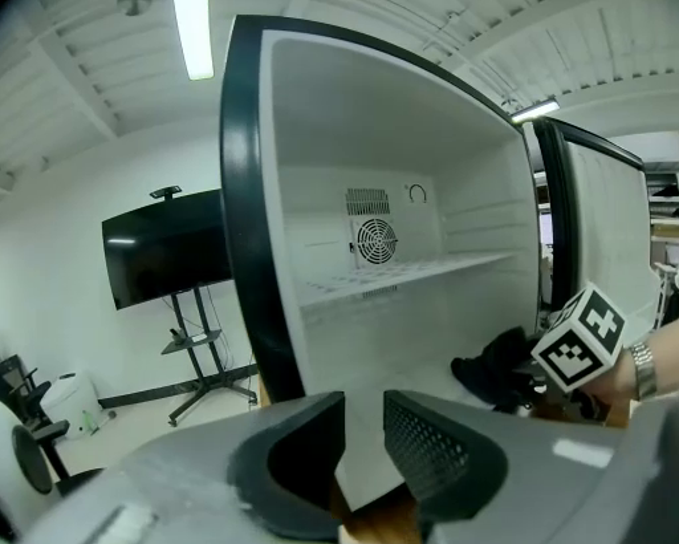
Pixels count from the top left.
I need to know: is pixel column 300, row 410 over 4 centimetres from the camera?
yes

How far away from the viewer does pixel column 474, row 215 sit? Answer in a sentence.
Pixel column 474, row 215 is at a depth of 33.2 centimetres.

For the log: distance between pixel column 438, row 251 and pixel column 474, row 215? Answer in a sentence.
Taking depth into account, pixel column 438, row 251 and pixel column 474, row 215 are 11.1 centimetres apart.

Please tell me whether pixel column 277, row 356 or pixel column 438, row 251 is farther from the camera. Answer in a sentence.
Of pixel column 277, row 356 and pixel column 438, row 251, the one farther from the camera is pixel column 438, row 251.

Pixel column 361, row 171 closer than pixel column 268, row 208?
no

